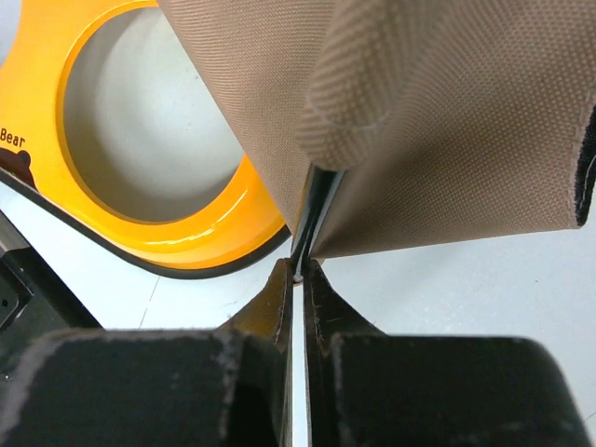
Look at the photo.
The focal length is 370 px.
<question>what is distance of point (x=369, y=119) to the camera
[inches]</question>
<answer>2.6 in.</answer>
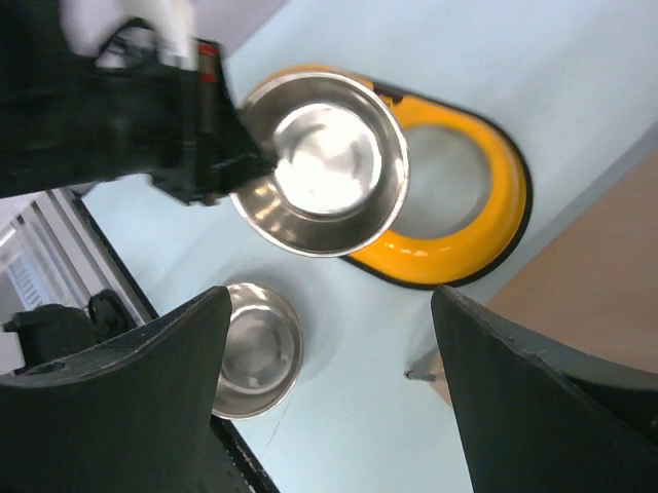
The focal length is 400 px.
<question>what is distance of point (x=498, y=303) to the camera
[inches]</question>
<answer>13.9 in.</answer>
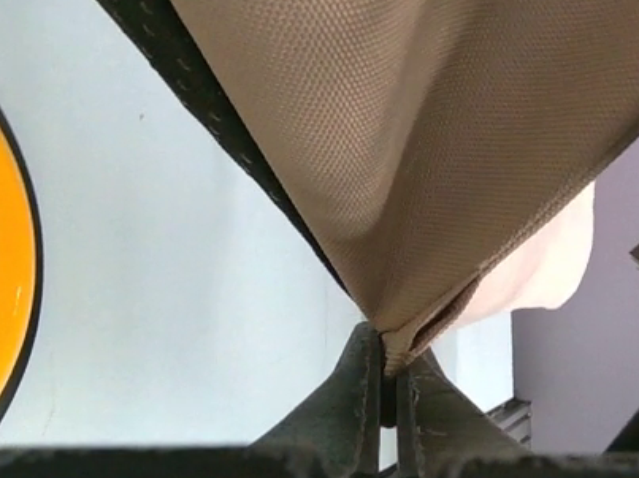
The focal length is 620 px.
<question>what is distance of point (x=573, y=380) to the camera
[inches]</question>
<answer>31.6 in.</answer>
